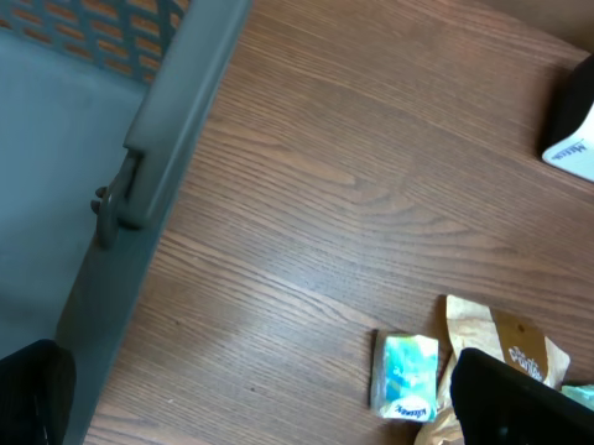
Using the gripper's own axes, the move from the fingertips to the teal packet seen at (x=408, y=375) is 13.2 centimetres right, 20.2 centimetres down and 18.7 centimetres forward.
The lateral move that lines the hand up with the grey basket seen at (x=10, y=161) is 21.2 centimetres left.
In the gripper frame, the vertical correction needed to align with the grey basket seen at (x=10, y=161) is 2.9 centimetres down.
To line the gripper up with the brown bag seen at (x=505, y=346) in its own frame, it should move 22.2 centimetres right and 18.5 centimetres down.
